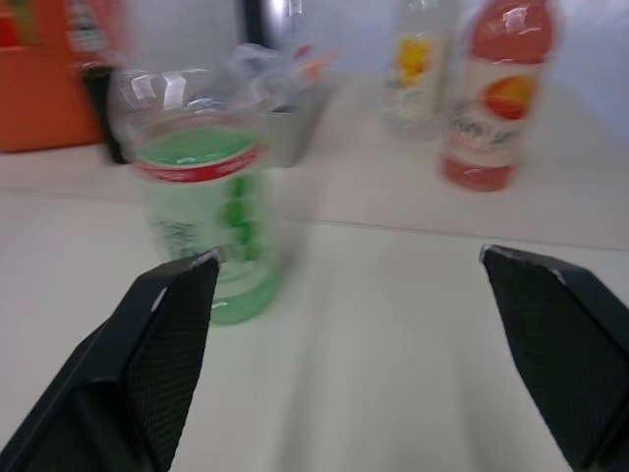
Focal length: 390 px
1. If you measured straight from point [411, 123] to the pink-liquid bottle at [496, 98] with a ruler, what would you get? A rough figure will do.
113 mm
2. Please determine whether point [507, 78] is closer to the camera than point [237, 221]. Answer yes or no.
no
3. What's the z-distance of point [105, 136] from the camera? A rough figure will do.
351 mm
